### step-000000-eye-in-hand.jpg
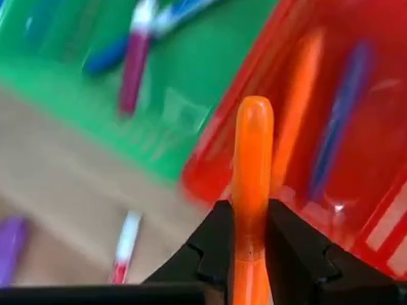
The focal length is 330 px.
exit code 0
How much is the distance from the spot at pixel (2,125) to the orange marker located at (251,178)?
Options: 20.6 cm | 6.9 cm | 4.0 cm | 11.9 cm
20.6 cm

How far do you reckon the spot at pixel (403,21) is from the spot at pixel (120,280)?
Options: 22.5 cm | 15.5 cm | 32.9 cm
22.5 cm

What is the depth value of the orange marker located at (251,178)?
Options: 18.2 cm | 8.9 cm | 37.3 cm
8.9 cm

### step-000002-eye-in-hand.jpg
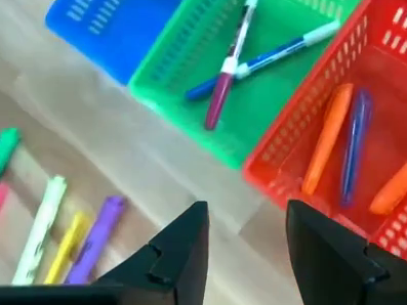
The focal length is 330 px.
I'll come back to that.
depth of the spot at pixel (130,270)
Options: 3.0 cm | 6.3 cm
6.3 cm

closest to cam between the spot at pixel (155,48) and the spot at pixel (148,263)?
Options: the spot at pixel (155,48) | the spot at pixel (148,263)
the spot at pixel (148,263)

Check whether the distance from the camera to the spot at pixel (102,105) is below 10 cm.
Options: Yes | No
No

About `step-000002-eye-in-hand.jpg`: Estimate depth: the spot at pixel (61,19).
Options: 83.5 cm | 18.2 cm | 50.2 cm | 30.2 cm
30.2 cm

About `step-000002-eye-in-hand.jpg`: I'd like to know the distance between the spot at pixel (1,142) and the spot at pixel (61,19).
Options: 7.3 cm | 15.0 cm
15.0 cm

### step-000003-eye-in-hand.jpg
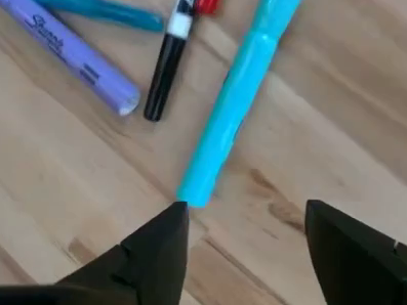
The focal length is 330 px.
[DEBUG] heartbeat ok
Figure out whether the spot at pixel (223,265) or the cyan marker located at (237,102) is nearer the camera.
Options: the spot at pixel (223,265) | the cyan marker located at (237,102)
the cyan marker located at (237,102)

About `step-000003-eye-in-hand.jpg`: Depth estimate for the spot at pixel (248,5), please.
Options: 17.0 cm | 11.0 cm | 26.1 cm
17.0 cm

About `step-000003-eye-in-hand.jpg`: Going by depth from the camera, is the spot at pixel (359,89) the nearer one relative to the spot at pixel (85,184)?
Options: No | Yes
Yes

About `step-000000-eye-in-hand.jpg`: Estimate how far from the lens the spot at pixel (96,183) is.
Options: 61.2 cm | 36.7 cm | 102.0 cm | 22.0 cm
22.0 cm

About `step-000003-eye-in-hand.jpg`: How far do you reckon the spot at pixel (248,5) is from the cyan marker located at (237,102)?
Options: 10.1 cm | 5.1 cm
5.1 cm

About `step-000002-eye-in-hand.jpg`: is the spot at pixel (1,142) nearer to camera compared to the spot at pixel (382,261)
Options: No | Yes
No

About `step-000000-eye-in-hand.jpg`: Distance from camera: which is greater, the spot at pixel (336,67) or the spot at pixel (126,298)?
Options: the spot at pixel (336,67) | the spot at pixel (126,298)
the spot at pixel (336,67)

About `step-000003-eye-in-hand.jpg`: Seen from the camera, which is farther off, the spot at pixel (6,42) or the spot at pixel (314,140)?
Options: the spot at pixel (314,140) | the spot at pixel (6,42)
the spot at pixel (6,42)

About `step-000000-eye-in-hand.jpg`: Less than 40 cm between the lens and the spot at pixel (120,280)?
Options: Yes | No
Yes

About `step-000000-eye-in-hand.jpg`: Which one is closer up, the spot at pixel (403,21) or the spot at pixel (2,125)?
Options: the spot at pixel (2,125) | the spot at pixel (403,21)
the spot at pixel (403,21)

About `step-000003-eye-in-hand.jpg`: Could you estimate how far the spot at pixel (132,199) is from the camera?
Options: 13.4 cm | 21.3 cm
21.3 cm

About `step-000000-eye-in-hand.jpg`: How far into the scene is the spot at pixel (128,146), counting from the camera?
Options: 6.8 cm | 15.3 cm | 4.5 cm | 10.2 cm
15.3 cm

